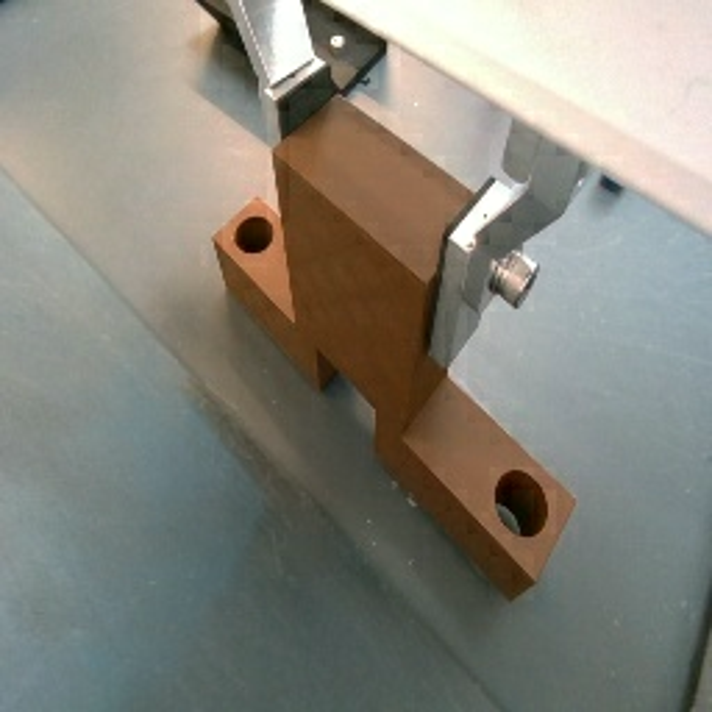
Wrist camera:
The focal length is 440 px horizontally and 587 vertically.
### Find the depth of the surface at 229,140.
a: 18.7 centimeters
b: 28.3 centimeters
c: 42.8 centimeters
b

### Is the surface at 332,26 more than 60 centimeters from where the picture was taken?
a: No
b: Yes
a

### How much farther into the scene does the surface at 176,104 lie than the surface at 571,37?
a: 23.2 centimeters
b: 16.1 centimeters
c: 11.2 centimeters
a

### How far away from the viewer does the surface at 187,602 sit?
a: 17.4 centimeters
b: 33.6 centimeters
c: 125.6 centimeters
d: 65.0 centimeters
a

